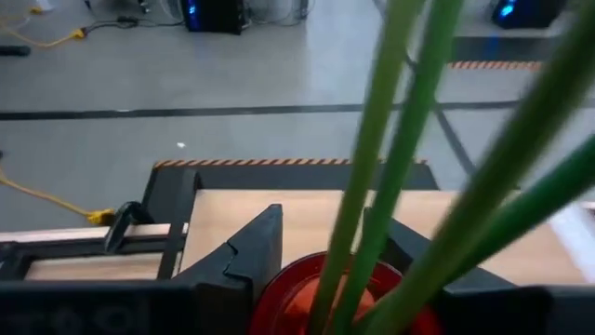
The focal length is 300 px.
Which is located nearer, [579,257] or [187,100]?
[579,257]

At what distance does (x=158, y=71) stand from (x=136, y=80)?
0.577ft

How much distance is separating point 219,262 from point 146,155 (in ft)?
6.11

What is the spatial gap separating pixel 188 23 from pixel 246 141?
1.52 metres

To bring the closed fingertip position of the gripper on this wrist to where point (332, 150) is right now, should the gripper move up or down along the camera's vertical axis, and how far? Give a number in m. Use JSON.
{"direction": "up", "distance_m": 0.138}

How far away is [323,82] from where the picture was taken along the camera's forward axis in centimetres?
227.2

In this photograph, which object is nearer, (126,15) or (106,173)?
(106,173)

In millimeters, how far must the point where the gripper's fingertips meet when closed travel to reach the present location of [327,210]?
192

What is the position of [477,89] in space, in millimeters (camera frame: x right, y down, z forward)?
(1348, -608, 2266)

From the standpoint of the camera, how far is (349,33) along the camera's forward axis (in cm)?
276.8

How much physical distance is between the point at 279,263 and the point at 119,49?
9.557ft

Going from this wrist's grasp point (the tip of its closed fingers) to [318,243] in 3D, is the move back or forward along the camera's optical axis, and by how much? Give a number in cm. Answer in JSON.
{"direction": "forward", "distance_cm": 16.7}

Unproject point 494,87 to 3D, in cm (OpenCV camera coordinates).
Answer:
(150.1, -64.0, 230.3)

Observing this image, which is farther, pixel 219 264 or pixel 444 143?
pixel 444 143

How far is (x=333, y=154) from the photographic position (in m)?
1.80

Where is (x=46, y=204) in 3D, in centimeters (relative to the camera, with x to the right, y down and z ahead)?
(-124.0, 16.8, 145.9)

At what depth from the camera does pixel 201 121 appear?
191.5 centimetres

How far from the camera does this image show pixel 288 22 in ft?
9.30

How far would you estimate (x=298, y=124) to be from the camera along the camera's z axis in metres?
1.96

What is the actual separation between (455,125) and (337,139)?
0.82 meters

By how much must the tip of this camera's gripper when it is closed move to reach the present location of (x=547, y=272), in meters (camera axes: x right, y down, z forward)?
(0.212, 0.073, 0.158)

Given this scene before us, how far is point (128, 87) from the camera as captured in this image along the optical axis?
2.11 meters

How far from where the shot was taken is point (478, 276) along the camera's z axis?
0.205 ft

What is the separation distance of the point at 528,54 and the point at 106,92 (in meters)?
3.47

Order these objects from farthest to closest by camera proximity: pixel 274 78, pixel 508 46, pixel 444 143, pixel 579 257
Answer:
pixel 508 46 > pixel 274 78 > pixel 444 143 > pixel 579 257

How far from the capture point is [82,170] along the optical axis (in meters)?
1.62

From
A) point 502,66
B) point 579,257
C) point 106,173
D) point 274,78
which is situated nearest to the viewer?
point 579,257
